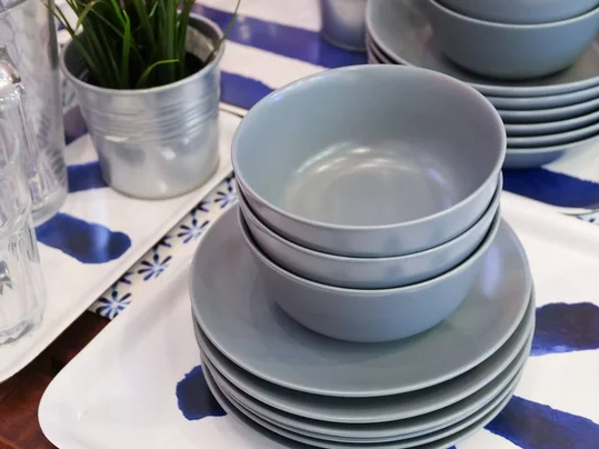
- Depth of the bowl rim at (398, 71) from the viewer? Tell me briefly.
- Somewhere near 745 mm.
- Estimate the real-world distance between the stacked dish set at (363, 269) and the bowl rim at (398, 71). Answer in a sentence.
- That's roughly 167 mm.
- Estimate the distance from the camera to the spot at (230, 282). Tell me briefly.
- Close to 734 mm.
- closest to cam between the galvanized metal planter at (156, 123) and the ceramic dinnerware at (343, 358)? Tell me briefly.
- Should be the ceramic dinnerware.
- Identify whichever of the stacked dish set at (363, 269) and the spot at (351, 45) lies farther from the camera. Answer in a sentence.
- That would be the spot at (351, 45).
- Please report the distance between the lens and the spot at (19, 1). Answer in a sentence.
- That's 779 mm.
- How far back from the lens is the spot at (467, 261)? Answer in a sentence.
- That's 657 mm.
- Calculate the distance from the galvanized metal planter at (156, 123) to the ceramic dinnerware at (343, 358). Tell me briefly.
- Around 243 mm.
